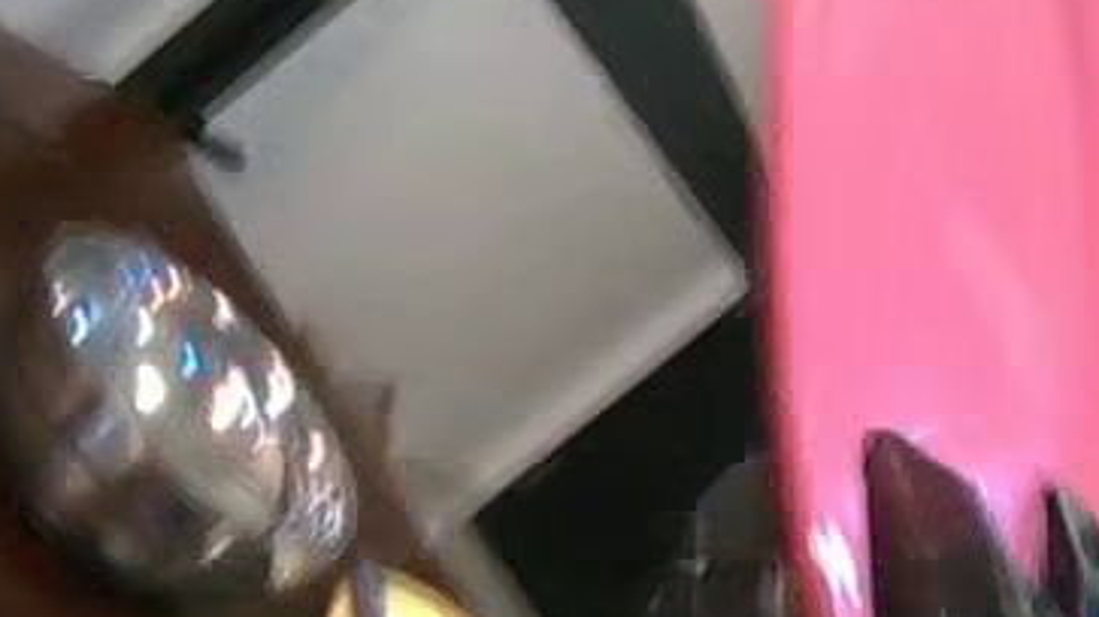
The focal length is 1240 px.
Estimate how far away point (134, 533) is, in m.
0.428
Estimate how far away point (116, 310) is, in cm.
46.8
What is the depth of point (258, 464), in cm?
50.5
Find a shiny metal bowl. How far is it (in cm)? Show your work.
Pixel: (183, 497)
Opposite edges: (15, 323), (334, 558)
Apparent span = √((334 − 15)² + (558 − 323)²) = 396 px
True span ≈ 15.0 cm
Distance = focal length × true span / apparent span = 1240 × 15.0 / 396 = 47.0 cm
